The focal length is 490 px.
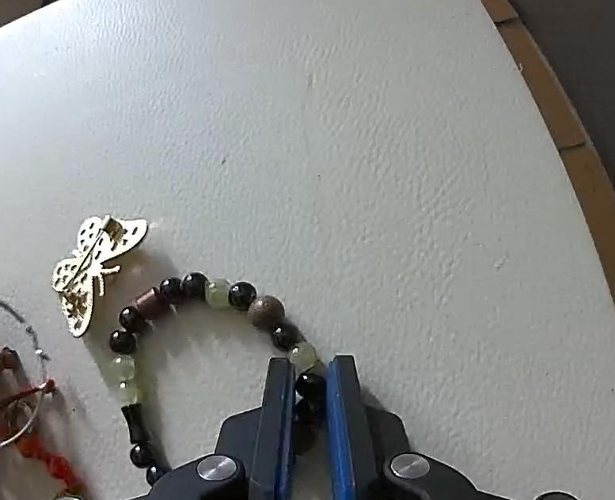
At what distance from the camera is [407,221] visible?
0.137m

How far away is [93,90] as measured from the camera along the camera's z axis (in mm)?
173

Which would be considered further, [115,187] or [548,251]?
[115,187]

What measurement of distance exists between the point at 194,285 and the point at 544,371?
100mm

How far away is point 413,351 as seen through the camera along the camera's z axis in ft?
0.410

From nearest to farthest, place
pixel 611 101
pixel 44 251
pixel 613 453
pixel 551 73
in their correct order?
pixel 613 453 → pixel 44 251 → pixel 611 101 → pixel 551 73

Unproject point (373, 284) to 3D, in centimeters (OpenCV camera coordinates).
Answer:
(1.8, 0.9, 13.3)

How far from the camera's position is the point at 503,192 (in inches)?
5.30

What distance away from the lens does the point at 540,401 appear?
11.4 centimetres

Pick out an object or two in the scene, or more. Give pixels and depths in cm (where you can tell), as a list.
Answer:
- mixed-bead bracelet (212, 295)
- white table (378, 117): 14.9 cm

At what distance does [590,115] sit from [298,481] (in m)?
0.664

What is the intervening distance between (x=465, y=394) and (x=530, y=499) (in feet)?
0.114

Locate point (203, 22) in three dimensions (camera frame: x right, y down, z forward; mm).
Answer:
(-41, -90, 176)

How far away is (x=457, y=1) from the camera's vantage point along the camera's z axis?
16.1 cm

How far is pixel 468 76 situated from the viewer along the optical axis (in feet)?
0.490

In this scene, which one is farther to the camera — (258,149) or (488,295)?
(258,149)

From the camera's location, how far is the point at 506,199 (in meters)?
0.134

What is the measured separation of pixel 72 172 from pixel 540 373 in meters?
0.165
